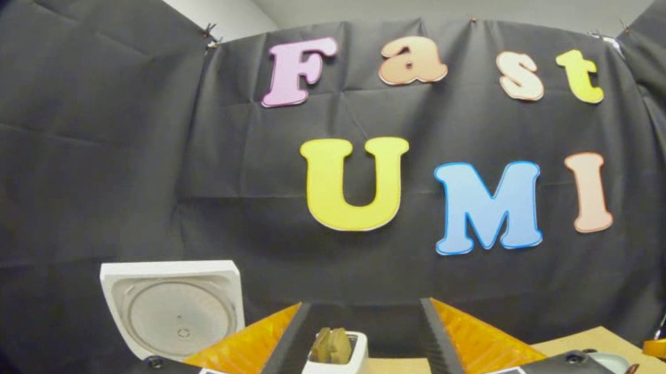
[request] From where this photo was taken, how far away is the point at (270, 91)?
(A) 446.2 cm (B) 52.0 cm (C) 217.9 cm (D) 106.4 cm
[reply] D
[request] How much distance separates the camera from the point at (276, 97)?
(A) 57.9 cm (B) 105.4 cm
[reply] B
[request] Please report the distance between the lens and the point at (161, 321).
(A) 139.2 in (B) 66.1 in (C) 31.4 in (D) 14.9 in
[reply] D
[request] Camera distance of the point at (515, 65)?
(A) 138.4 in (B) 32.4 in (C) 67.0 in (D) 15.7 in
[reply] B
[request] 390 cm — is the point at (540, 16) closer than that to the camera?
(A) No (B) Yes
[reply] B
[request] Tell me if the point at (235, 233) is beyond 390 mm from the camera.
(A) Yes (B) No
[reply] A
